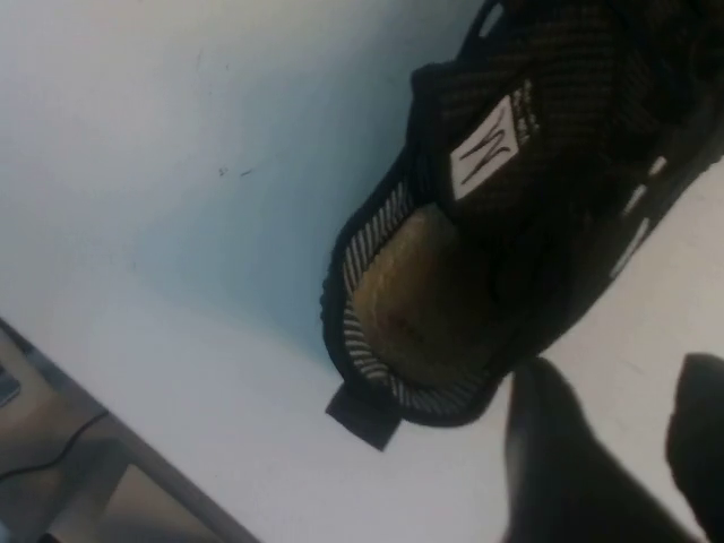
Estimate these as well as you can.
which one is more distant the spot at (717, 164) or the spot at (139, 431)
the spot at (139, 431)
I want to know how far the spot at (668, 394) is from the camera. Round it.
11 in
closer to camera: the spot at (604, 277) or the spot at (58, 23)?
the spot at (604, 277)
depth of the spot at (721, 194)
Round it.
11 in
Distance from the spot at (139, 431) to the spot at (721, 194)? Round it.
11 in
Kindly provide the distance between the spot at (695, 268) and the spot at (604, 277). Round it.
3 in
